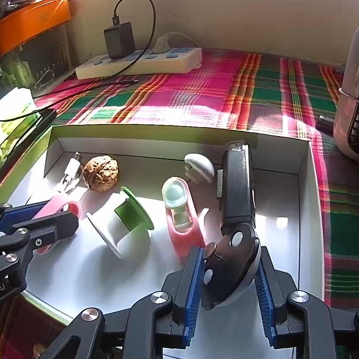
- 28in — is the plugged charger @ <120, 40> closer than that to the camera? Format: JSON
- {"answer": true}
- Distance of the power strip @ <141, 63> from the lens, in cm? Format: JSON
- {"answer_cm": 35.6}
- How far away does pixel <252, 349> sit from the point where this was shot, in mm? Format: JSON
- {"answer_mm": 91}
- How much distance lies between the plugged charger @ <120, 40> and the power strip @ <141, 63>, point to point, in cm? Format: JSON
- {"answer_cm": 7.5}
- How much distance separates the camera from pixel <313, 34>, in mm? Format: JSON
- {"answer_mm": 321}
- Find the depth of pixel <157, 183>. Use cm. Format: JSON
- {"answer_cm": 18.1}
